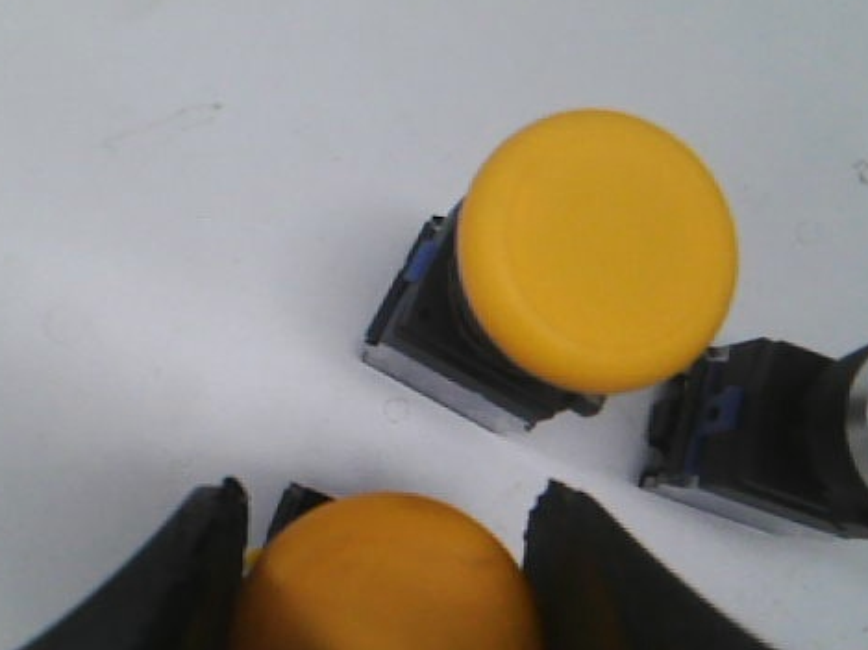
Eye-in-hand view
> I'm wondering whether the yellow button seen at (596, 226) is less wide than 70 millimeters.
Yes
